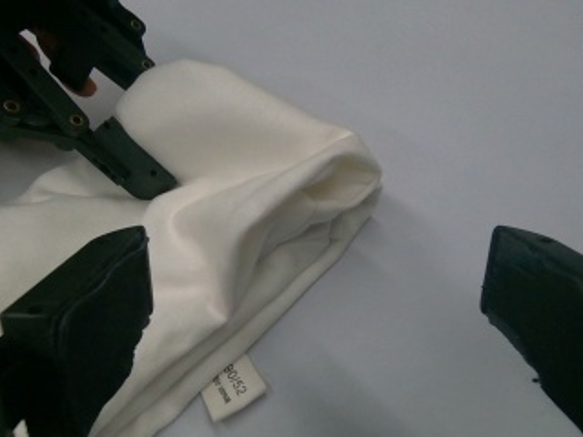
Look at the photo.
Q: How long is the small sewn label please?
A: 21 millimeters
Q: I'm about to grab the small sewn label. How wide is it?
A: 15 millimeters
